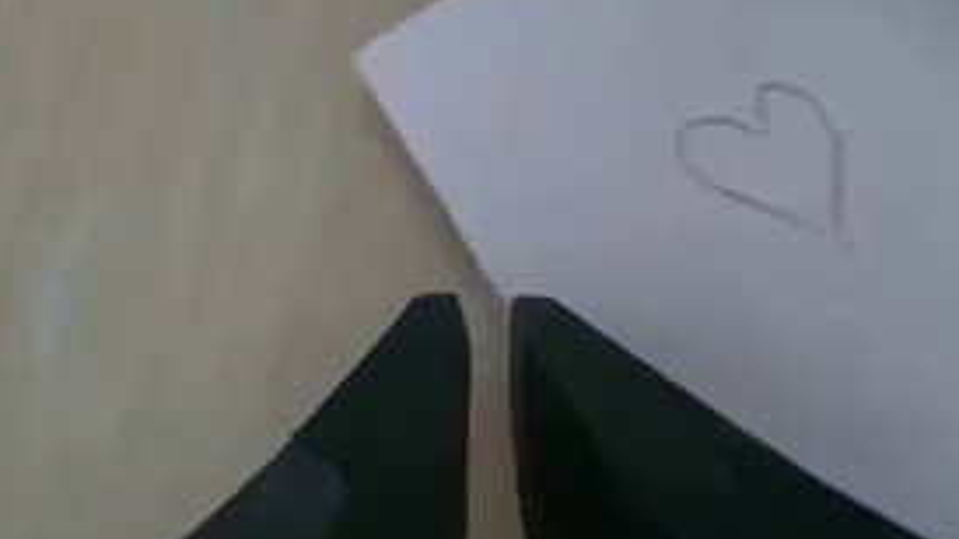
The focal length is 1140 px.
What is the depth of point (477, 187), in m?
0.121
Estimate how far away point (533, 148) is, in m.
0.120
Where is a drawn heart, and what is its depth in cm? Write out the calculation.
Location: (764, 159)
Endpoints: (701, 118), (843, 176)
Size in the image = √((843 - 701)² + (176 - 118)²) = 153 px
Real size ≈ 1.5 cm
Distance from the camera = focal length · real size / size in the image = 1140 · 1.5 / 153 = 11.2 cm
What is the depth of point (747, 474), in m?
0.070
